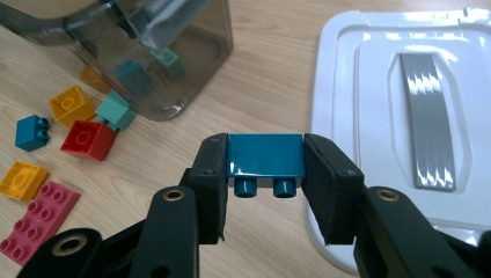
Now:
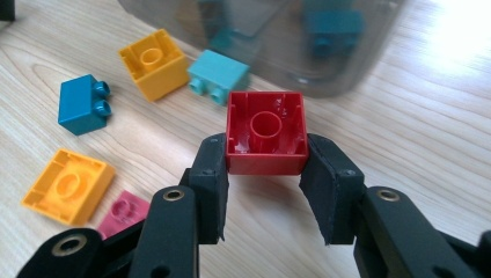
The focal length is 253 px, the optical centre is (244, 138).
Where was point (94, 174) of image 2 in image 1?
[34, 172]
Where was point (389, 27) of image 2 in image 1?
[216, 70]
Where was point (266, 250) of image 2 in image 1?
[120, 205]
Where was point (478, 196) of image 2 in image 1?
hidden
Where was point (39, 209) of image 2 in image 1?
[6, 194]
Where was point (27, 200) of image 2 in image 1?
out of view
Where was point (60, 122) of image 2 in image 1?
[17, 145]
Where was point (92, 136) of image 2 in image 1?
[37, 151]
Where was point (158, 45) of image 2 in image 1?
[72, 95]
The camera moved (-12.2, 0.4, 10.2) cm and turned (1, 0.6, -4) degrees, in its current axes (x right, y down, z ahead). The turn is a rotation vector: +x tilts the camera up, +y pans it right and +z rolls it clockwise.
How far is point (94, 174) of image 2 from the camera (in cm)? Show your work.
In image 1: (34, 172)
Lens distortion: small
Without the rotation = (34, 172) rotated by (-1, -0.6, 4) degrees = (27, 162)
Parallax in x = 27 - 94 = -67 px
Pixels from centre = 27 - 244 = -217 px
Depth = (focal length * move right - pixels from centre * move ahead) / parallax = (253 * (-12.2) - (-217) * 10.2) / (-67) = (-3086.6 - (-2213.4)) / (-67) = -873.2 / (-67) = 13.0 cm
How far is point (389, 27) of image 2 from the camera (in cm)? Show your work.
In image 1: (216, 70)
Lens distortion: small
Without the rotation = (216, 70) rotated by (-1, -0.6, 4) degrees = (218, 73)
Parallax in x = 218 - 389 = -171 px
Pixels from centre = 218 - 244 = -26 px
Depth = (focal length * move right - pixels from centre * move ahead) / parallax = (253 * (-12.2) - (-26) * 10.2) / (-171) = (-3086.6 - (-265.2)) / (-171) = -2821.4 / (-171) = 16.5 cm
